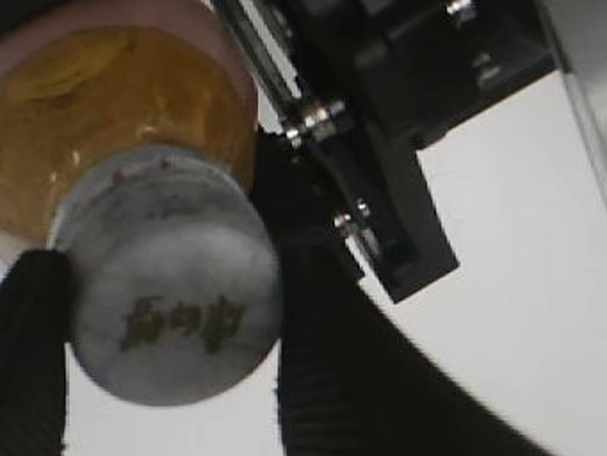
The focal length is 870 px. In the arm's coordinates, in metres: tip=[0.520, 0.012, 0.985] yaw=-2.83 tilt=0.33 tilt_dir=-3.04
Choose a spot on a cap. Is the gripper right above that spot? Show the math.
Cap: at (168, 293)
Spot straight below the gripper: (177, 318)
Gap right in the image ≈ -0.004 m
Gap up in the image ≈ 0.011 m
Image right, in the arm's axes = (cos(yaw), sin(yaw)) = (cos(-2.83), sin(-2.83)) = (-0.952, -0.307)
Image up, in the arm's axes = (-sin(yaw), cos(yaw)) = (0.307, -0.952)
Move = gap right × image right + gap up × image up = -0.004 × (-0.952, -0.307) + 0.011 × (0.307, -0.952) = (0.007, -0.009) m
Target = tip + move = (0.520, 0.012) + (0.007, -0.009) = (0.527, 0.003) m
Distance to move = √(0.007² + (-0.009)²) = 0.011 m
Lined up (within 0.02 m)? 0.011 < 0.02, so yes
